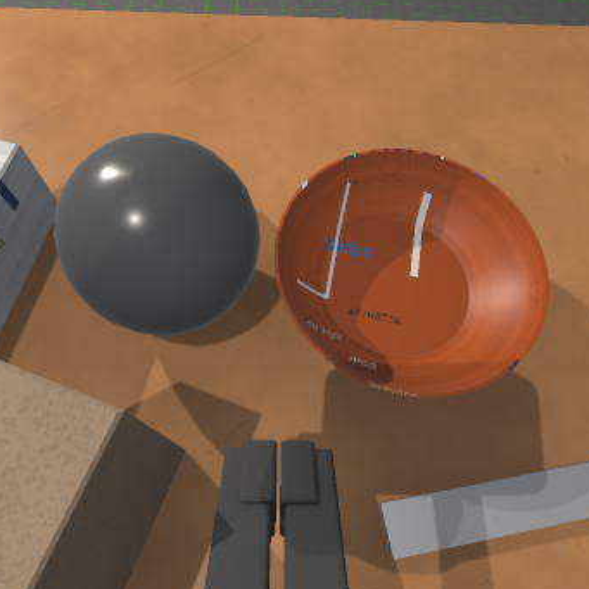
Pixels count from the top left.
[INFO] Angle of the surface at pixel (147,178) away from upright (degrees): 84
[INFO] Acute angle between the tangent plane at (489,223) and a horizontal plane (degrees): 49
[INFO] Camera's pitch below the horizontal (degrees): 65
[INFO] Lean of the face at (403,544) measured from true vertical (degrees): 90
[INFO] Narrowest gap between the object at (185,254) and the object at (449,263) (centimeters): 0.5
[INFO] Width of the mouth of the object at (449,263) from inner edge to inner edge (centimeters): 9.8
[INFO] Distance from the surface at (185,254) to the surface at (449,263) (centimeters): 11.6
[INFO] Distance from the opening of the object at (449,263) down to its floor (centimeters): 2.1
